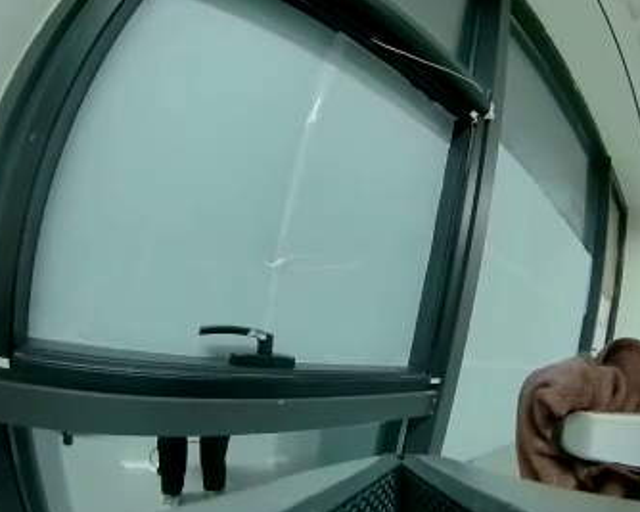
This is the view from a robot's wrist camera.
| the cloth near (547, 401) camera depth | 11cm. |
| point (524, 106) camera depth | 107cm. |
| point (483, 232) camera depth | 71cm. |
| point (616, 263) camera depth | 211cm. |
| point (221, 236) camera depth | 52cm. |
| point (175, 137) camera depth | 49cm. |
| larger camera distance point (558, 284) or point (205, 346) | Point (558, 284). |
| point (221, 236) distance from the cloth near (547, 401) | 52cm. |
